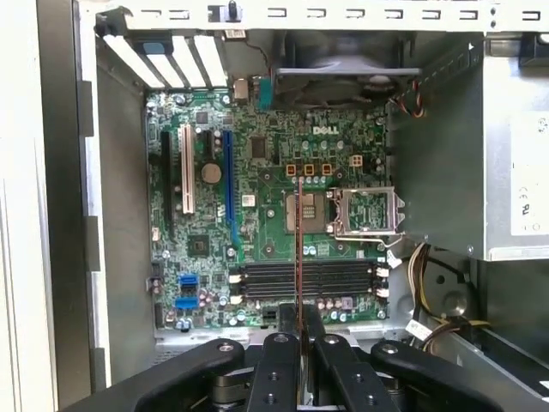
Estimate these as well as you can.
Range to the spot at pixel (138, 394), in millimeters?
85
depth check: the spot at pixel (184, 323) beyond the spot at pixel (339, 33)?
Yes.
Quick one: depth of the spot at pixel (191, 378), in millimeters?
95
